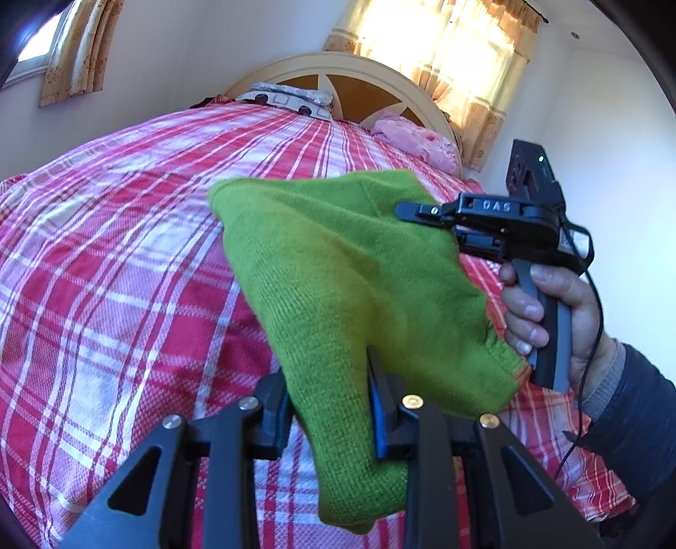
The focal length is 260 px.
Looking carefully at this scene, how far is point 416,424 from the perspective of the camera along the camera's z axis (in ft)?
0.222

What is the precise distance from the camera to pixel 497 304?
0.302 metres

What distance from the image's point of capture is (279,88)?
1.163 meters

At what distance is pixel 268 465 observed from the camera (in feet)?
0.373

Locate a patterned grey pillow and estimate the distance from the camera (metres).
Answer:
[285, 99], 1.183 metres

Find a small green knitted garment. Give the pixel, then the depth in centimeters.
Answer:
(338, 270), 12.9 centimeters

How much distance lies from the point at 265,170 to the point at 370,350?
1.233ft

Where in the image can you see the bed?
[105, 252]

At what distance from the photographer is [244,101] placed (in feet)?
3.696

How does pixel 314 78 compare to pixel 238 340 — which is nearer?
pixel 238 340

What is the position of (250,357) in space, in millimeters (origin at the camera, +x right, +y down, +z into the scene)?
(-48, 42, 148)

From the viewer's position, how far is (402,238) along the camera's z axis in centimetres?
19.1

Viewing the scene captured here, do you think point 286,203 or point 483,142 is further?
point 483,142

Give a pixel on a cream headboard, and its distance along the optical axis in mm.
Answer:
(338, 72), 1290 mm

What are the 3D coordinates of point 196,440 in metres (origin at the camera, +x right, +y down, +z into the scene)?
(-0.041, 0.047, 0.062)

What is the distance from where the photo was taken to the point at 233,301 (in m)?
0.174

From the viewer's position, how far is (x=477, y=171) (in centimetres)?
169.8

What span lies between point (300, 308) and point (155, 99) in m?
1.990

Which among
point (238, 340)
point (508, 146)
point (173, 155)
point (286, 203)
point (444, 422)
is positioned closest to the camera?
point (444, 422)

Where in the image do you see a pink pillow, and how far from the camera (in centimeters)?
[414, 139], 127.4 centimeters

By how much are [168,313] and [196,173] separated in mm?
252

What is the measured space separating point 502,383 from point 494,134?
2190 millimetres
